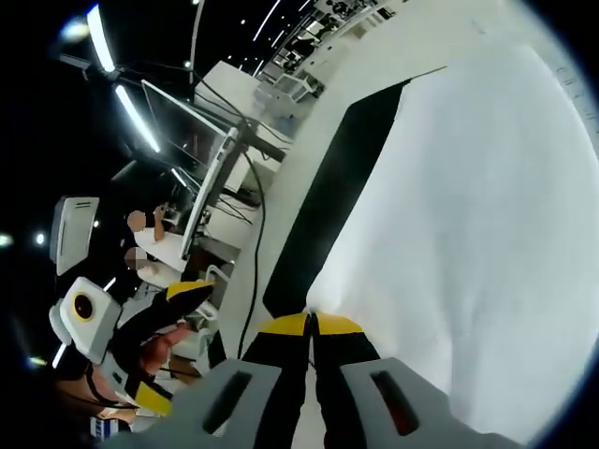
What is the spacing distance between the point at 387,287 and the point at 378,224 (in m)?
0.048

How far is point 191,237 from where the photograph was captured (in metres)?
0.323

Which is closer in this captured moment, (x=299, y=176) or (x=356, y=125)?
(x=356, y=125)

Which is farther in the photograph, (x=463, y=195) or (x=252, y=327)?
(x=252, y=327)

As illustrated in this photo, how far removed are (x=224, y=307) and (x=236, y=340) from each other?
124mm

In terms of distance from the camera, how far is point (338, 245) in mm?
161

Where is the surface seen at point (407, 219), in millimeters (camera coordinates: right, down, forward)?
(65, -6, 116)

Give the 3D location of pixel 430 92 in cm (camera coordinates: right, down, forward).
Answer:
(12.3, -13.6, 13.2)

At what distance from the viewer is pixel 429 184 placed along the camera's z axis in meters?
0.110

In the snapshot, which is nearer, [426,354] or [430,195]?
[426,354]

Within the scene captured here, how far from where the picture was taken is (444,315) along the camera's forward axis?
71mm

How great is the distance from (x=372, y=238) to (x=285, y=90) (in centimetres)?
334.8

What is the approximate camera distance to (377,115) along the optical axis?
0.195m

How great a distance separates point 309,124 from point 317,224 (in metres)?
0.301

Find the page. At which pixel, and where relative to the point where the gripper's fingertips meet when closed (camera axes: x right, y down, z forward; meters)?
(467, 235), offset (0.078, -0.058, -0.049)

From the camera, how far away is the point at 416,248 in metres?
0.102

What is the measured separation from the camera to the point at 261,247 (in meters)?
0.307

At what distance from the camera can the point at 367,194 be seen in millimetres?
159
